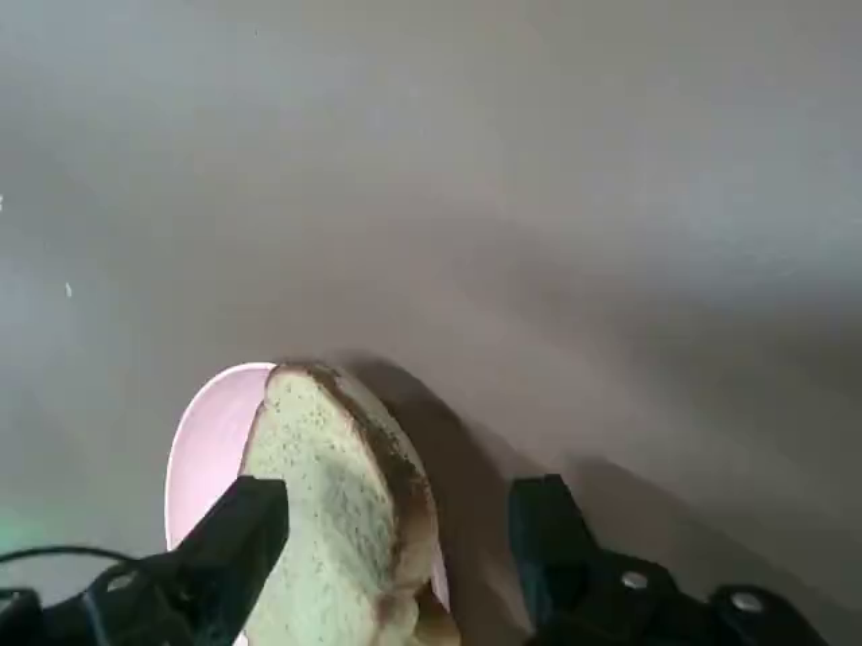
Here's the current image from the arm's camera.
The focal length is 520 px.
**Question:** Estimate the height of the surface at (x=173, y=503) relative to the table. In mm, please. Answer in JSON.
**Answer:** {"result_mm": 29}

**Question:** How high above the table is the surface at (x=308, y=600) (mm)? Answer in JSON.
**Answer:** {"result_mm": 52}

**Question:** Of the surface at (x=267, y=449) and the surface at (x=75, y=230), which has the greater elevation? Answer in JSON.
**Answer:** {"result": "surface at (x=267, y=449)"}

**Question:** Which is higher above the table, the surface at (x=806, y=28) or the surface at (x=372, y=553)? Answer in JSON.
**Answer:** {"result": "surface at (x=372, y=553)"}

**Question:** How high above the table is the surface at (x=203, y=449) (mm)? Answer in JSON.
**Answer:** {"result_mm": 21}

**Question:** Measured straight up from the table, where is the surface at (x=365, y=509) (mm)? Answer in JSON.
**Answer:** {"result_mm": 57}

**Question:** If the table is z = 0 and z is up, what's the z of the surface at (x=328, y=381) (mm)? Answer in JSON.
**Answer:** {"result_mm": 47}

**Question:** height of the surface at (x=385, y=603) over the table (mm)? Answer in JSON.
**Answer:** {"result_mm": 57}

